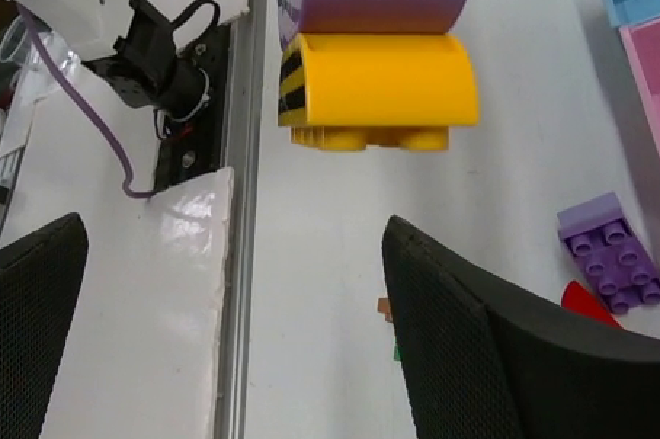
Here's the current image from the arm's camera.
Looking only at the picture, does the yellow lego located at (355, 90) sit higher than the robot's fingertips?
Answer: yes
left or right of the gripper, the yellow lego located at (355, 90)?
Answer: right
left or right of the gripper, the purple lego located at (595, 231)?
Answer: right
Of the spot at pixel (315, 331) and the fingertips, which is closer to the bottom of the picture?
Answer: the spot at pixel (315, 331)
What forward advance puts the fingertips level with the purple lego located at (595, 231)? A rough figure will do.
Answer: 7 centimetres
